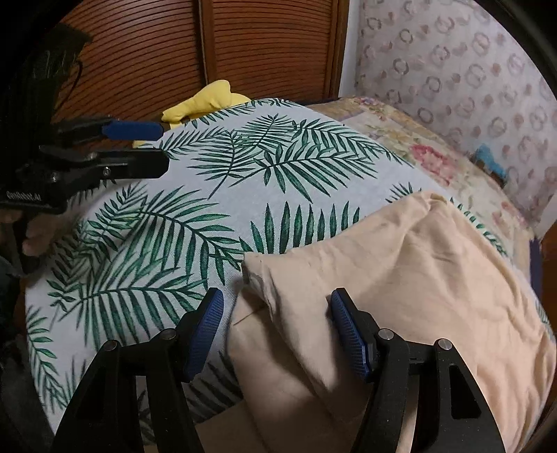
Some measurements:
The surface at (255, 77) — depth, in inches? Answer: 25.3 in.
Could you work out the distance between the surface at (255, 77) and the palm-leaf cloth at (215, 194), in inches? Answer: 27.8 in.
Farther one, the palm-leaf cloth at (215, 194) or the surface at (288, 238)? Answer: The palm-leaf cloth at (215, 194).
Pick the farther one: the surface at (173, 204) or the surface at (262, 79). Answer: The surface at (262, 79).
